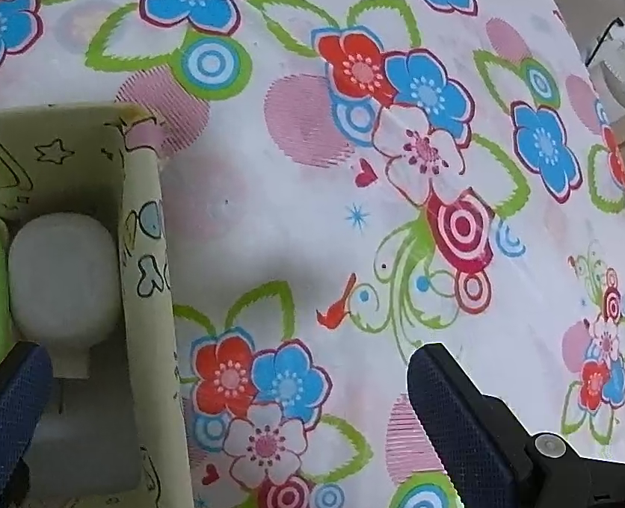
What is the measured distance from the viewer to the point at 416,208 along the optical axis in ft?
0.882

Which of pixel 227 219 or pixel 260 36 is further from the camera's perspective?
pixel 260 36

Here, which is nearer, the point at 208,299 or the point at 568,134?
the point at 208,299

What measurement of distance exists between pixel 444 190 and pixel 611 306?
0.183 metres

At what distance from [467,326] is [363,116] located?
14.1cm

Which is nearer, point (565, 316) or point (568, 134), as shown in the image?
point (565, 316)

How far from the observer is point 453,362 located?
10.8 centimetres

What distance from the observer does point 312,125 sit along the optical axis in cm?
26.1

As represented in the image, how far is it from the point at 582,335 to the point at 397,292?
0.537ft

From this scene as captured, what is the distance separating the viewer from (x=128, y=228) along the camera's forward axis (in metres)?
0.125

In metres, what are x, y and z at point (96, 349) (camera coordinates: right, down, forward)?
(-0.092, 0.043, 0.180)

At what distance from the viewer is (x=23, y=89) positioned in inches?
8.31

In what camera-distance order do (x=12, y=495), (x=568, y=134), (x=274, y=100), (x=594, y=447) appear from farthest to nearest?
(x=568, y=134) → (x=594, y=447) → (x=274, y=100) → (x=12, y=495)

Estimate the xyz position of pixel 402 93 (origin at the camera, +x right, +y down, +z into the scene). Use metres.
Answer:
(0.063, -0.105, 0.291)

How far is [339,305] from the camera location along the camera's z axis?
239mm

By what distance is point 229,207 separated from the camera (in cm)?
23.3

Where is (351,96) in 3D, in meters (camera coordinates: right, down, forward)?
(0.027, -0.097, 0.275)

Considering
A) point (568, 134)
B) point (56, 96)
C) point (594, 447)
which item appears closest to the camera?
point (56, 96)

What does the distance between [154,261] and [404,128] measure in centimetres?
20.7

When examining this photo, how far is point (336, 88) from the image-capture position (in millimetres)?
273

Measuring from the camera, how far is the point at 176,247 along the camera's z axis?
0.220m

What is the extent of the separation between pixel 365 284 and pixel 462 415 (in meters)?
0.157

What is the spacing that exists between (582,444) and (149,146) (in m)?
0.337
